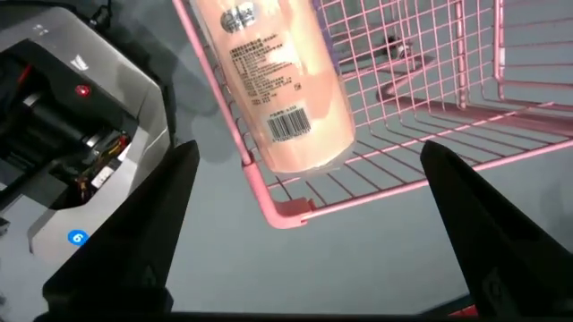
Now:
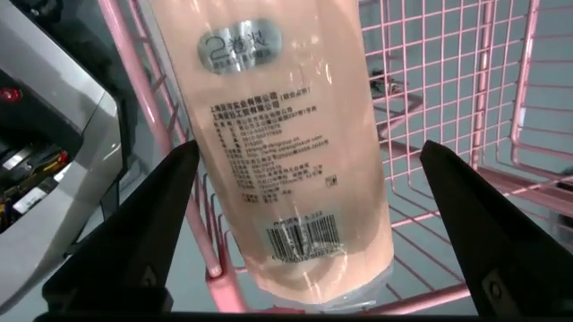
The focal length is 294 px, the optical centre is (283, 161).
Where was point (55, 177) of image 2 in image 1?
[119, 157]
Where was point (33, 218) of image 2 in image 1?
[106, 191]
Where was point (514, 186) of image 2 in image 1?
[493, 115]
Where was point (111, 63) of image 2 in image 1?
[150, 57]
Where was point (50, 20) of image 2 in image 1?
[104, 27]
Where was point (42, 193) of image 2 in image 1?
[111, 171]
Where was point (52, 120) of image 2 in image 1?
[113, 108]
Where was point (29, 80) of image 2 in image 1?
[95, 78]
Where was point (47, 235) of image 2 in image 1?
[119, 203]
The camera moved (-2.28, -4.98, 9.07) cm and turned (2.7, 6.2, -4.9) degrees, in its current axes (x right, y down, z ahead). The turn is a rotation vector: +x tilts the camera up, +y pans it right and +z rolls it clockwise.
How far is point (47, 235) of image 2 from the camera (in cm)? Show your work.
Match in image 1: (119, 203)
Lens distortion: small
With the camera's turn undone = (119, 203) rotated by (-2.7, -6.2, 4.9) degrees = (69, 204)
Parallax in y = 204 − 235 = -31 px
Pixels from centre = 204 − 161 = 43 px
Depth = (focal length × move down − pixels from centre × move ahead) ÷ parallax = (294 × (-4.98) − 43 × 9.07) ÷ (-31) = (-1464.12 − 390.01) ÷ (-31) = -1854.13 ÷ (-31) = 59.8 cm
